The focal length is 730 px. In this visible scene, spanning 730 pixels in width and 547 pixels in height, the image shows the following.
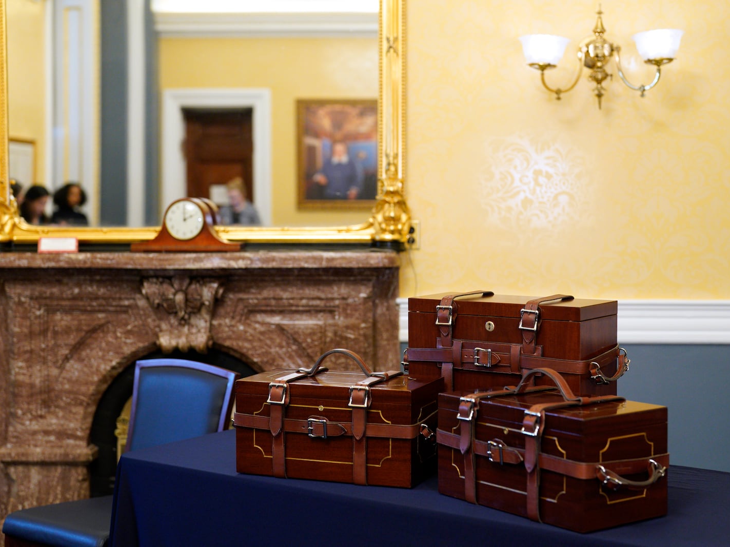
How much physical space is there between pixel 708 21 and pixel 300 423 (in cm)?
272

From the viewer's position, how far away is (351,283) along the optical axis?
3.34m

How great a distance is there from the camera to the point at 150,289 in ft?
11.0

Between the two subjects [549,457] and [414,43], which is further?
[414,43]

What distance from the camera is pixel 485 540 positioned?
140cm

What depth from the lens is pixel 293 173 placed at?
3.40m

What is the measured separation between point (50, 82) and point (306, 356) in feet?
5.82

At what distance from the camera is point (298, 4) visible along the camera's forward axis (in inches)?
134

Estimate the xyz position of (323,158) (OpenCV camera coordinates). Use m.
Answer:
(-0.19, -0.53, 3.39)

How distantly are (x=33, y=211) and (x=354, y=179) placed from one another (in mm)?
1542

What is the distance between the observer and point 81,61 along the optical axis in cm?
347

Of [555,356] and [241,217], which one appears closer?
[555,356]

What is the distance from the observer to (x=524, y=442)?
1.40m

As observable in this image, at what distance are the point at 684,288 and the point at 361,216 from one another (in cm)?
150

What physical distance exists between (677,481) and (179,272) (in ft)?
7.67

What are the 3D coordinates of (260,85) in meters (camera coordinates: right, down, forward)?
(-0.48, -0.88, 3.42)

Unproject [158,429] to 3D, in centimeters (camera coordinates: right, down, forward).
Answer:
(-73, 55, 262)

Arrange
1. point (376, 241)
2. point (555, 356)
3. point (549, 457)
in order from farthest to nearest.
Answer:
point (376, 241) → point (555, 356) → point (549, 457)

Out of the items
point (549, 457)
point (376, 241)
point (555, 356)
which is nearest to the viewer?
point (549, 457)

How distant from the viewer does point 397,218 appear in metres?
3.35

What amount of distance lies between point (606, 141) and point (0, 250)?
2842 mm

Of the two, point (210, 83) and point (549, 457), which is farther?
point (210, 83)

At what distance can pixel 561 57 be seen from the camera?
326 centimetres
